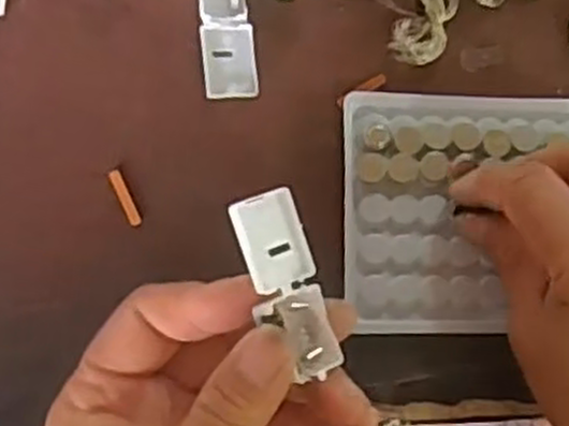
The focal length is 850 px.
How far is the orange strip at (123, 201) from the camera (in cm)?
32.1
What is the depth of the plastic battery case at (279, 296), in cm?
24.9
